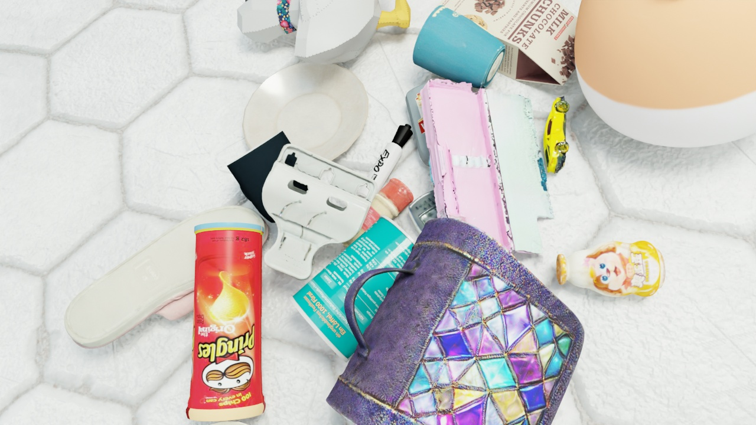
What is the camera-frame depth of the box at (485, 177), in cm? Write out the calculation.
Edges: (484, 89), (509, 251)
True size across the view ≈ 20.5 cm
Apparent size = √((509 - 484)² + (251 - 89)²) = 164 px
Focal length ≈ 540 px
Distance from the camera = focal length · true size / apparent size = 540 · 20.5 / 164 = 67.5 cm
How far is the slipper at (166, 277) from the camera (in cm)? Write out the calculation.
Edges: (75, 342), (260, 215)
True size across the view ≈ 29.3 cm
Apparent size = √((260 - 75)² + (342 - 215)²) = 224 px
Distance from the camera = focal length · true size / apparent size = 540 · 29.3 / 224 = 70.6 cm
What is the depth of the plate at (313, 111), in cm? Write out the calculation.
Edges: (243, 113), (368, 112)
True size across the view ≈ 18.3 cm
Apparent size = √((368 - 243)² + (113 - 112)²) = 125 px
Distance from the camera = focal length · true size / apparent size = 540 · 18.3 / 125 = 79.1 cm
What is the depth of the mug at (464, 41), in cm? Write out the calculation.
Edges: (420, 29), (499, 68)
True size across the view ≈ 12.0 cm
Apparent size = √((499 - 420)² + (68 - 29)²) = 88 px
Distance from the camera = focal length · true size / apparent size = 540 · 12.0 / 88 = 73.6 cm
